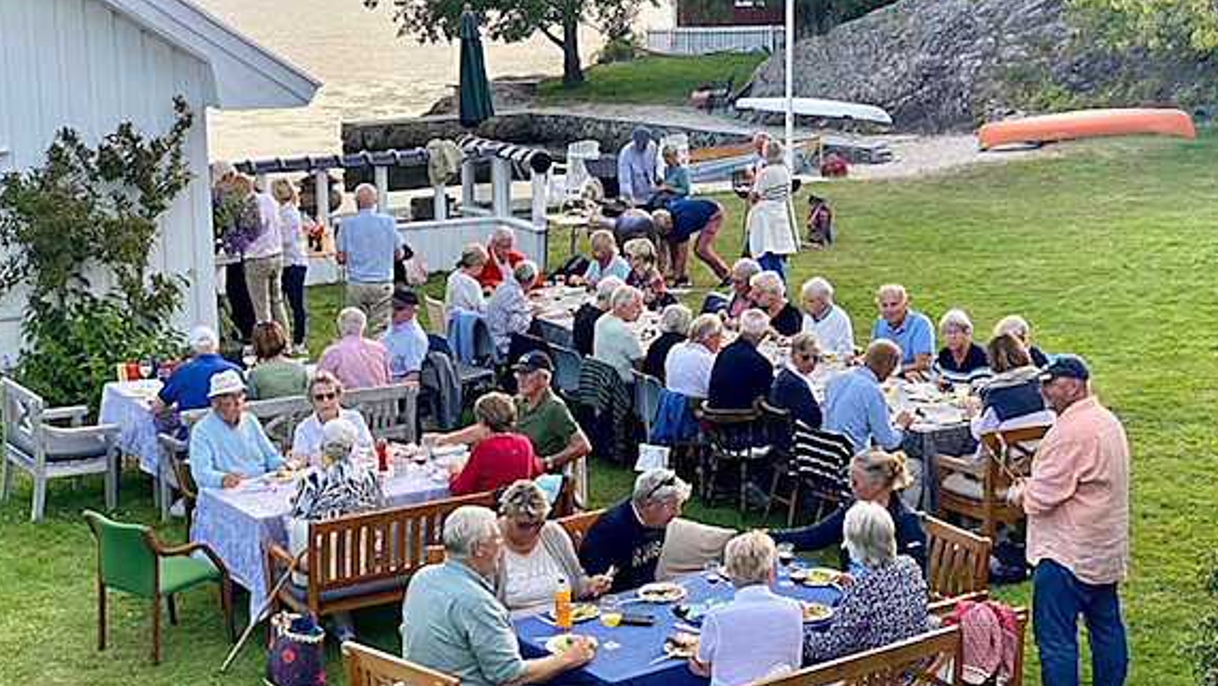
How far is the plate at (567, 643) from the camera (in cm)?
840.6
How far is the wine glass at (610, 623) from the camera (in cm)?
877.3
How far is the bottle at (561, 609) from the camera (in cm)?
857.8
